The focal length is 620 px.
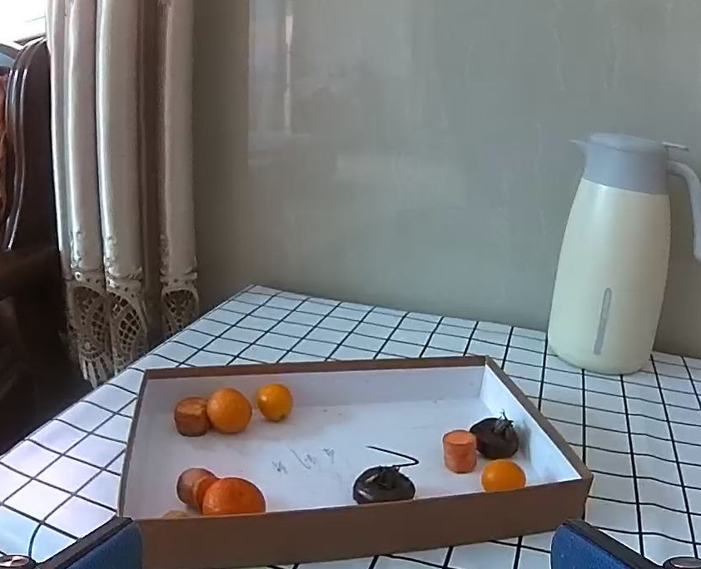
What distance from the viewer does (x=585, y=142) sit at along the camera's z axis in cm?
65.3

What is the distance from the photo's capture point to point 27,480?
43.2 cm

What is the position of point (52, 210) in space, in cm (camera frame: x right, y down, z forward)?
(-44.8, -12.3, 86.7)

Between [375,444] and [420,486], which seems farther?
[375,444]

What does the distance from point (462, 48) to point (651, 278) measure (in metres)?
0.36

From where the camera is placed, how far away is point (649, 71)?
2.211ft

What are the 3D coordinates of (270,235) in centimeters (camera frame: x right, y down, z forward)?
(-11.5, -7.1, 89.2)

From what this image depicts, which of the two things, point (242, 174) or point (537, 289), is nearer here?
point (537, 289)

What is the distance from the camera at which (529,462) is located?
49.0 cm

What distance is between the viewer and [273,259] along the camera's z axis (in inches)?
35.40

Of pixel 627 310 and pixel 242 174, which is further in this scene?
pixel 242 174

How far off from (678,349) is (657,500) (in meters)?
0.36

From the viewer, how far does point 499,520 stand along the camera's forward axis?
39.6 centimetres

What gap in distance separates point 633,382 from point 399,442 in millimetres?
310

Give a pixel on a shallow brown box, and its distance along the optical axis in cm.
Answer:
[350, 545], 37.6 cm

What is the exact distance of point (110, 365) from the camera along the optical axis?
2.796ft

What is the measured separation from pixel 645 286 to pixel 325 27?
51.9cm

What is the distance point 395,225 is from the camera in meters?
0.83

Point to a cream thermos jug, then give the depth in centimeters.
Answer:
[613,258], 63.2 centimeters
